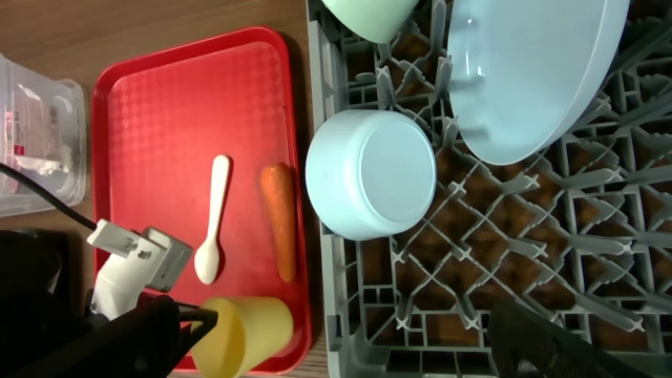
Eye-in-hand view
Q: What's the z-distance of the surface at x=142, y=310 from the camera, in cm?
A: 7.9 centimetres from the camera.
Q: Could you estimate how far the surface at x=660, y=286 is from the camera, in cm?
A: 29.5 centimetres or so.
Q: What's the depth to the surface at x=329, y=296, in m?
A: I'd say 0.280 metres.
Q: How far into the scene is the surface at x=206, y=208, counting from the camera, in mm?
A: Maybe 428 millimetres.
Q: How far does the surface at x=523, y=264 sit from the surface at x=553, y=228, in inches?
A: Roughly 1.7 inches.
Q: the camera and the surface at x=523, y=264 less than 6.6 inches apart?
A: No.
